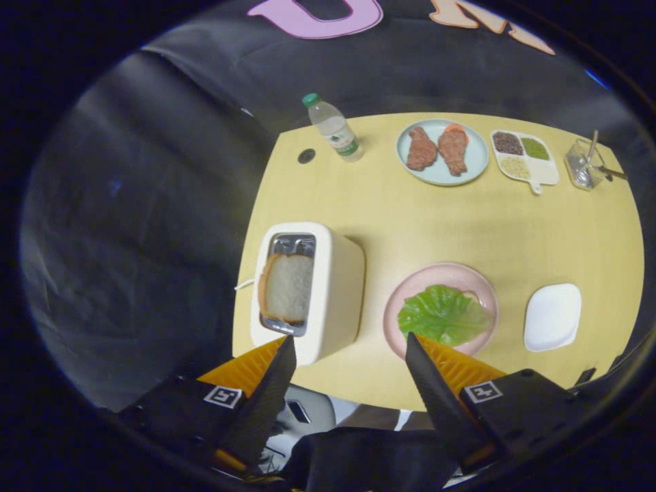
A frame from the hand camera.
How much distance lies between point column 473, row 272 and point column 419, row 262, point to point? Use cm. The estimated distance from point column 419, row 262 to point column 473, row 272 is 10.5 centimetres.
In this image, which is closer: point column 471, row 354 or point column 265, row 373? In the depth comparison of point column 471, row 354 and point column 265, row 373, the closer one is point column 265, row 373.
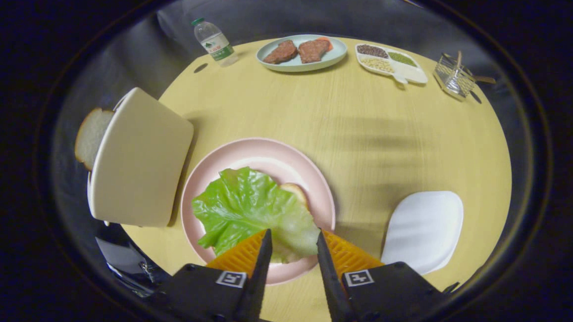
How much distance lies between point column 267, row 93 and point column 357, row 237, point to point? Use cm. The estimated distance from point column 357, row 237 to point column 267, row 93 is 30.3 centimetres.
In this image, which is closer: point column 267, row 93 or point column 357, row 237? In the depth comparison of point column 267, row 93 and point column 357, row 237, the closer one is point column 357, row 237.
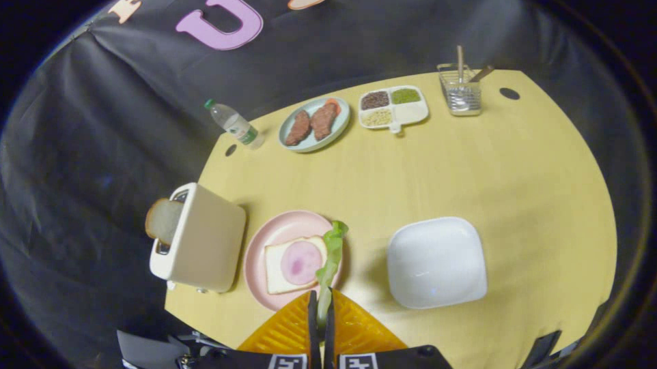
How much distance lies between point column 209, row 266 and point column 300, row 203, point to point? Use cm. The estimated distance from point column 300, row 203 to point column 209, row 266 is 24.0 centimetres.
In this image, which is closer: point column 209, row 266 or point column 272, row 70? In the depth comparison of point column 209, row 266 and point column 272, row 70, the closer one is point column 209, row 266.
